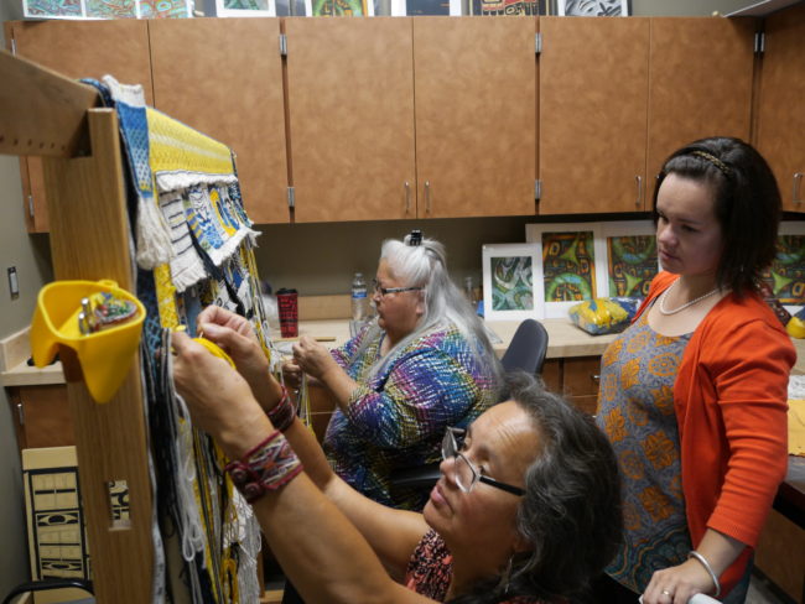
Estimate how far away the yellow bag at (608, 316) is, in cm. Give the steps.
Edge pixels: (568, 314), (639, 305)
Real size ~ 26.5 cm
Apparent size = sqrt((639 - 568)**2 + (314 - 305)**2) = 72 px
Focal length ~ 650 px
Depth = focal length * real size / apparent size = 650 * 26.5 / 72 = 239.2 cm
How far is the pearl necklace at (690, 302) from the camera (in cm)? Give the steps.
Edge pixels: (661, 314), (718, 287)
Real size ~ 11.9 cm
Apparent size = sqrt((718 - 661)**2 + (314 - 287)**2) = 63 px
Depth = focal length * real size / apparent size = 650 * 11.9 / 63 = 122.8 cm
